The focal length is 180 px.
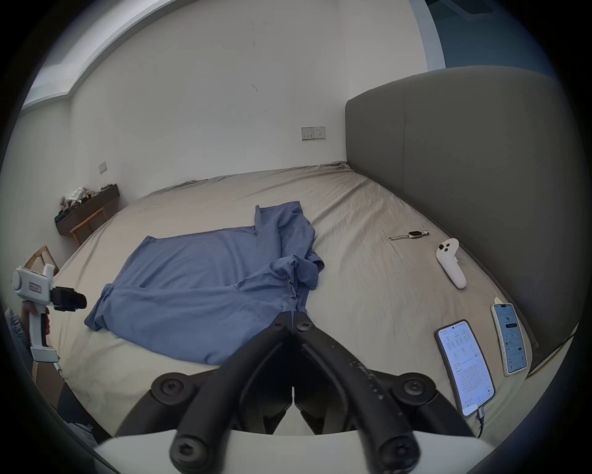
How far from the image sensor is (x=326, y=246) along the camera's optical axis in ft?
1.318

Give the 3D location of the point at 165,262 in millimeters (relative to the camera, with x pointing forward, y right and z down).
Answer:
(382, -351, 66)

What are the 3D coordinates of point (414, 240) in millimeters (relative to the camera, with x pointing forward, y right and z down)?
(387, 307, 8)

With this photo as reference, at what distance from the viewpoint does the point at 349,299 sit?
0.899ft

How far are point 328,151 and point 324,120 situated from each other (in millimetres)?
240

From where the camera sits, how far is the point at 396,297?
0.856 feet

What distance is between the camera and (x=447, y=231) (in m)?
0.389

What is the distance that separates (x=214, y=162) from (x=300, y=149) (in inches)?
26.23

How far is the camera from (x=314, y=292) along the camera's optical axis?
295 mm

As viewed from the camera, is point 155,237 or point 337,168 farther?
point 337,168

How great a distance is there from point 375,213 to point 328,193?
236 mm

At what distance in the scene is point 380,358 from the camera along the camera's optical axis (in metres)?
0.182

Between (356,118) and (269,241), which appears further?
(356,118)

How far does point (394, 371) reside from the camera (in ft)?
0.527

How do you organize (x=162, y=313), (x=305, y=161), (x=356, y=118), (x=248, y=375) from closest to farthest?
(x=248, y=375)
(x=162, y=313)
(x=356, y=118)
(x=305, y=161)

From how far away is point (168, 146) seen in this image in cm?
105.4

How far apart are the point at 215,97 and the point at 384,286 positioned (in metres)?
1.474

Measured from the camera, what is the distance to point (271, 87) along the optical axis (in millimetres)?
926

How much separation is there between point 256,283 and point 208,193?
785mm

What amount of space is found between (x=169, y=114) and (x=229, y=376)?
5.441ft

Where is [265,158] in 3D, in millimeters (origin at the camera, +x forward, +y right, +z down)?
(1211, -234, -589)

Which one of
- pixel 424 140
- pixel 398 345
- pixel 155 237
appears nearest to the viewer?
pixel 398 345

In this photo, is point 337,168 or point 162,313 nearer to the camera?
point 162,313
